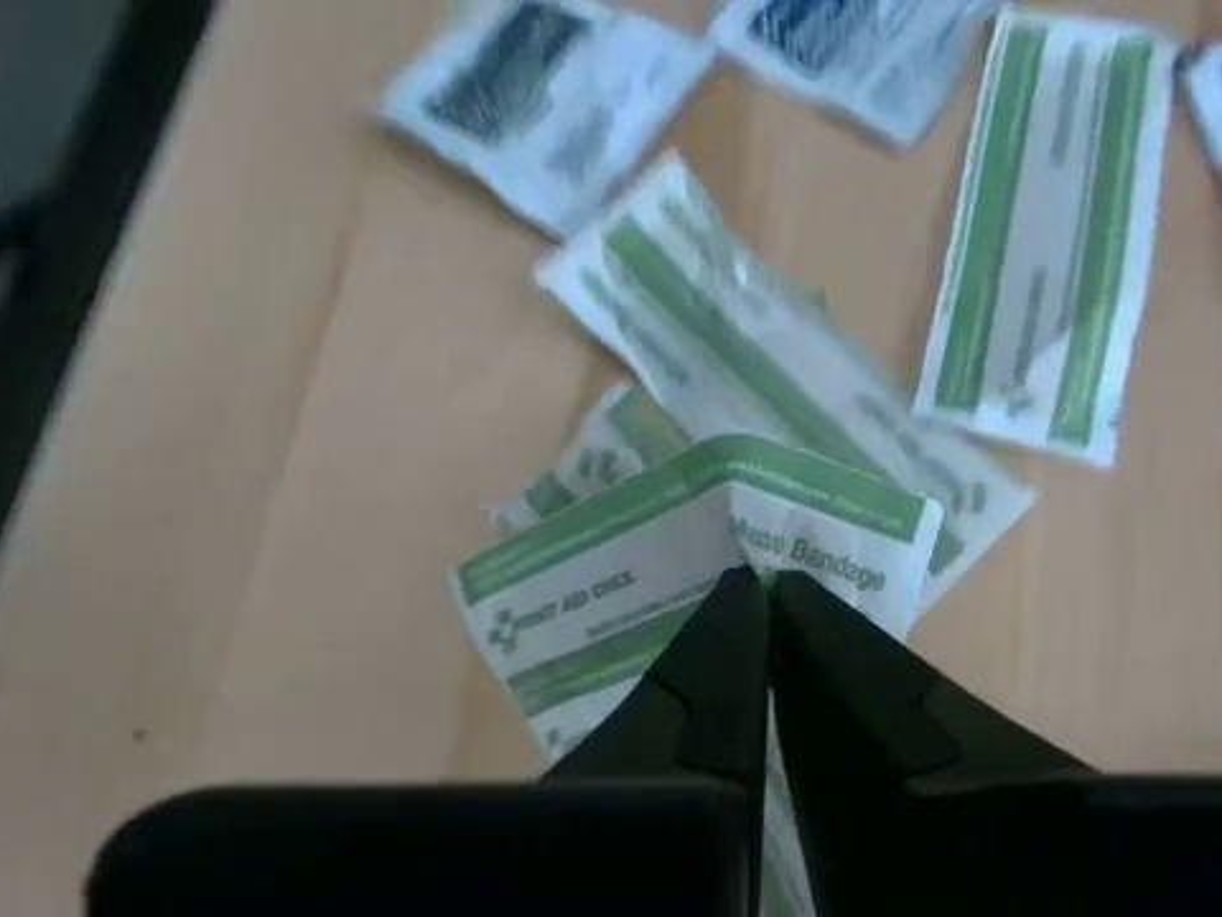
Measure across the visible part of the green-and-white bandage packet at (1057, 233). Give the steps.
True span ~ 3.5 cm
Opposite edges: (957, 213), (1152, 252)
Apparent span = sqrt((1152 - 957)**2 + (252 - 213)**2) = 199 px
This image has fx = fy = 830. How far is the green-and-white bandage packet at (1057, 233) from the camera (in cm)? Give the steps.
Distance = focal length * true span / apparent span = 830 * 3.5 / 199 = 14.6 cm
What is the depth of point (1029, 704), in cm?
12.6
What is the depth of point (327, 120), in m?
0.173
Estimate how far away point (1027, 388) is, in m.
0.141
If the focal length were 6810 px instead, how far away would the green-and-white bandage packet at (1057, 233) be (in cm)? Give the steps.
Distance = focal length * true span / apparent span = 6810 * 3.5 / 199 = 119.8 cm
